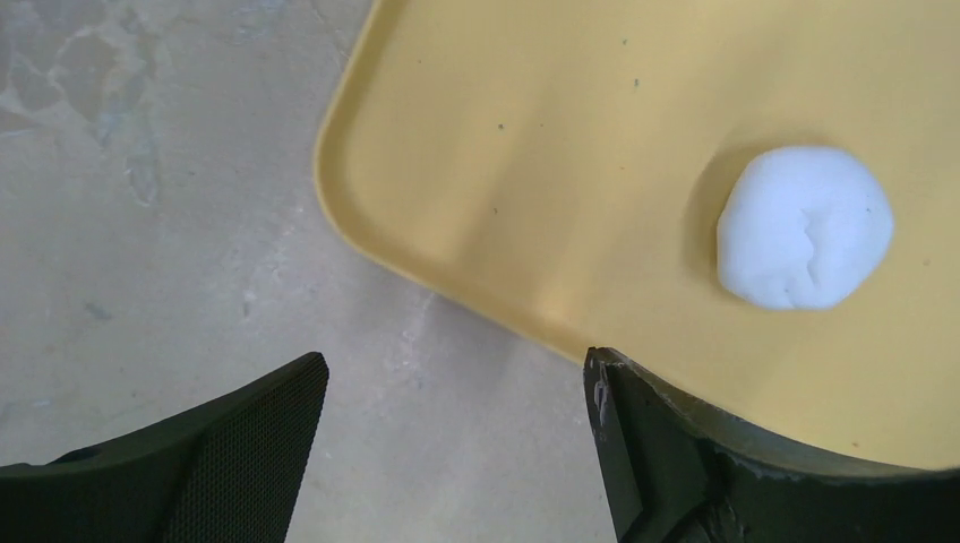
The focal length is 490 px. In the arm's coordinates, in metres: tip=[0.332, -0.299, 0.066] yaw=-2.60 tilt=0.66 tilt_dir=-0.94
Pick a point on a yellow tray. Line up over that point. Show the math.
Yellow tray: pixel (548, 127)
Going straight down, the gripper lands at: (475, 313)
Gap right in the image ≈ 0.027 m
Gap up in the image ≈ 0.072 m
Image right, in the arm's axes = (cos(yaw), sin(yaw)) = (cos(-2.60), sin(-2.60)) = (-0.857, -0.516)
Image up, in the arm's axes = (-sin(yaw), cos(yaw)) = (0.516, -0.857)
Move = gap right × image right + gap up × image up = 0.027 × (-0.857, -0.516) + 0.072 × (0.516, -0.857) = (0.014, -0.076) m
Target = tip + move = (0.332, -0.299) + (0.014, -0.076) = (0.346, -0.375) m
Distance to move = √(0.014² + (-0.076)²) = 0.077 m
Lined up before the move (within 0.02 m)? 0.077 ≥ 0.02, so no
